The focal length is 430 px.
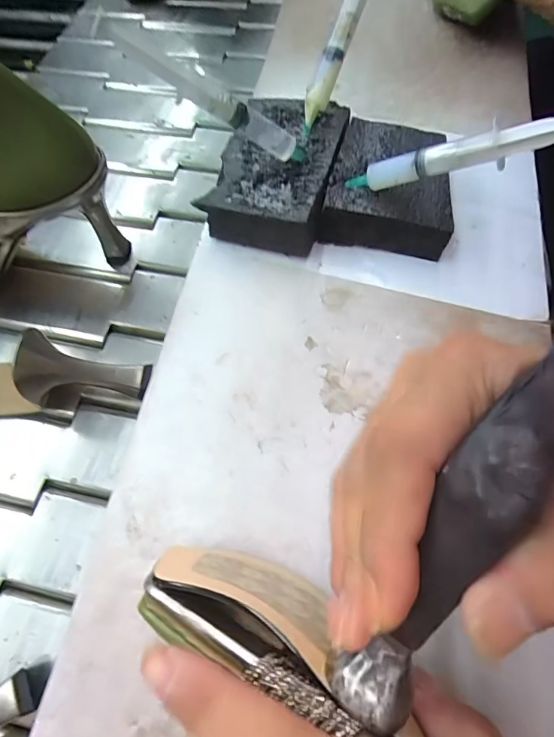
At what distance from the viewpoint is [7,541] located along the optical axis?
0.29 metres

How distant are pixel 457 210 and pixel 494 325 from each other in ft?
0.34

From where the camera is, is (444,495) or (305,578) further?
(305,578)

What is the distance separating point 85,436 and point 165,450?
10.0 cm

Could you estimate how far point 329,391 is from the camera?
0.886 feet

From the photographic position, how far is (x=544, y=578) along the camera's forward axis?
114 mm

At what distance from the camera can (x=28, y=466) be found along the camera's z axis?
31.0cm

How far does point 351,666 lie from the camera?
0.451 feet

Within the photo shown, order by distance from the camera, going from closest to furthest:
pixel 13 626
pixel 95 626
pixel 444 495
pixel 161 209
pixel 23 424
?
pixel 444 495, pixel 95 626, pixel 13 626, pixel 23 424, pixel 161 209

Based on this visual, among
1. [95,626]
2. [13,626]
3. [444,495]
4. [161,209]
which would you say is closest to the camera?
[444,495]

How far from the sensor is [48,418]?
327mm

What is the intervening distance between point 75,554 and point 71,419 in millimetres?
95

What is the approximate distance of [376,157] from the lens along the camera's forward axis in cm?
31.2

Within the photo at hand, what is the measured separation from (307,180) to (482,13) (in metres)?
0.29

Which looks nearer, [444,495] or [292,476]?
[444,495]

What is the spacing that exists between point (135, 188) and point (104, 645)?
14.74 inches

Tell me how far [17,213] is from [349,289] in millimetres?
242

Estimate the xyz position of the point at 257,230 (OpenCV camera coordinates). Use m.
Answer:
(-0.013, -0.096, 0.296)

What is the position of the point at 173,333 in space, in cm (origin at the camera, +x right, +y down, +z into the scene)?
(-7.0, -2.4, 29.2)

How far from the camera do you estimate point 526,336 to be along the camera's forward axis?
0.938ft

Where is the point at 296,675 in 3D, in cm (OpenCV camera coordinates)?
(0.6, 10.0, 14.5)

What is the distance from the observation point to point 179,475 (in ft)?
0.82

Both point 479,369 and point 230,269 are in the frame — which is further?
point 230,269
